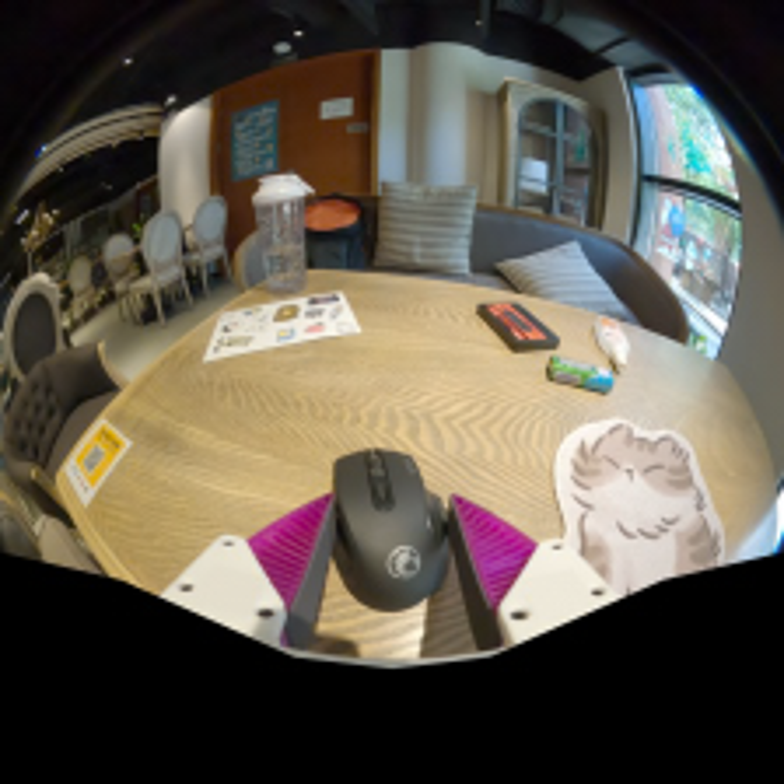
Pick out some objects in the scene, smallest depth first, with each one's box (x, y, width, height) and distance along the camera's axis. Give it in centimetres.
- clear plastic bottle: [252, 175, 60, 119], 39.8 cm
- black and red box: [476, 301, 84, 53], 40.7 cm
- white sticker sheet: [203, 290, 157, 74], 44.3 cm
- striped pillow: [497, 242, 140, 80], 104.5 cm
- white chair: [234, 231, 32, 59], 108.6 cm
- striped pillow: [374, 182, 102, 91], 117.7 cm
- white chair: [130, 210, 62, 116], 179.0 cm
- white chair: [186, 196, 45, 98], 233.5 cm

